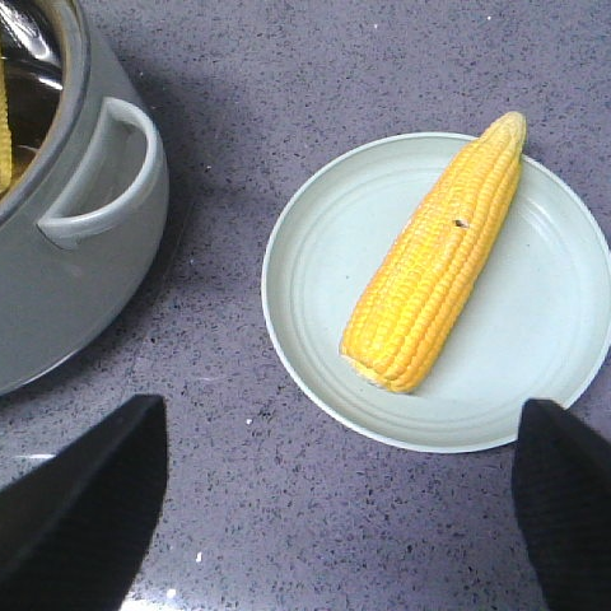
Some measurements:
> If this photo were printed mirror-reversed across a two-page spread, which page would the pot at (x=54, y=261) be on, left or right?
right
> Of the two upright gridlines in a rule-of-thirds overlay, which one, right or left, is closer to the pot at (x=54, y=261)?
left
